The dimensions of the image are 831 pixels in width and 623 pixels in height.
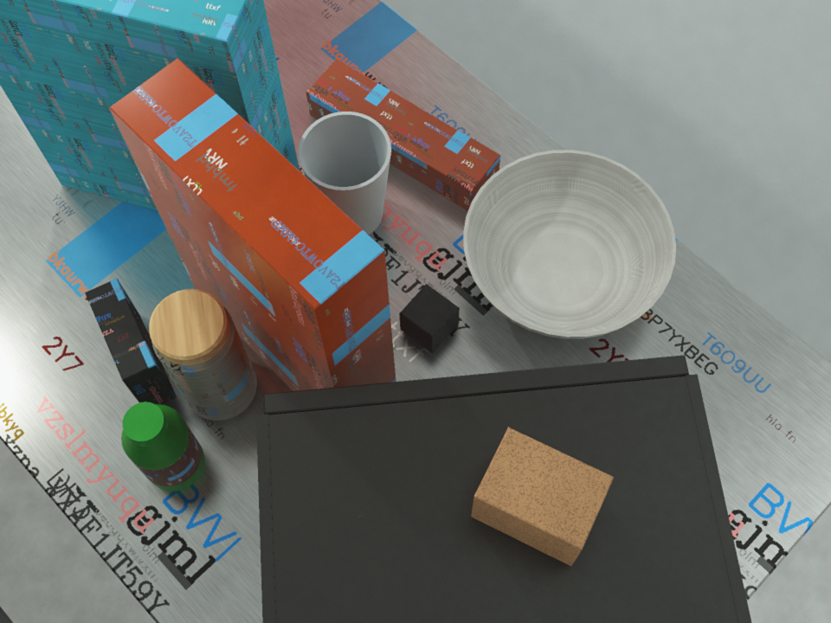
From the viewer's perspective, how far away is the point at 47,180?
968mm

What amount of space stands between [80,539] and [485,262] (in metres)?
0.866

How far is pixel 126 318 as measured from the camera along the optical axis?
826 mm

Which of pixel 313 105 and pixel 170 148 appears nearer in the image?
pixel 170 148

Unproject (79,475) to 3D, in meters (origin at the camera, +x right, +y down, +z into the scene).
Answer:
(-0.274, 0.133, 0.852)

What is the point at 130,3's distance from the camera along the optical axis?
2.281ft

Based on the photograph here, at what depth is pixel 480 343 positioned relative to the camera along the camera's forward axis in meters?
0.895

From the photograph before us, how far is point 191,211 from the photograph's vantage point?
691 millimetres

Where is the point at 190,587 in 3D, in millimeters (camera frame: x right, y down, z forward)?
(-175, 214, 814)

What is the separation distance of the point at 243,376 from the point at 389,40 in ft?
1.293

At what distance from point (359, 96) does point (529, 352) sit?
0.927 feet

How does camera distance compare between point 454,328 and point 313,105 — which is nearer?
point 454,328

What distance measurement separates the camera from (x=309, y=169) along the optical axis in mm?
881

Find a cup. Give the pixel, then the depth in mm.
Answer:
[348,163], 925 mm

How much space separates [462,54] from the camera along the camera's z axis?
1.608 m

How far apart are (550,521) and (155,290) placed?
471 mm

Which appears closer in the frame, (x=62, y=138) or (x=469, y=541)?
(x=469, y=541)

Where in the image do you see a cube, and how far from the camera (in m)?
[429,318], 0.866 m

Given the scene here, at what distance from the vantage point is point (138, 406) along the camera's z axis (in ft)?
2.511
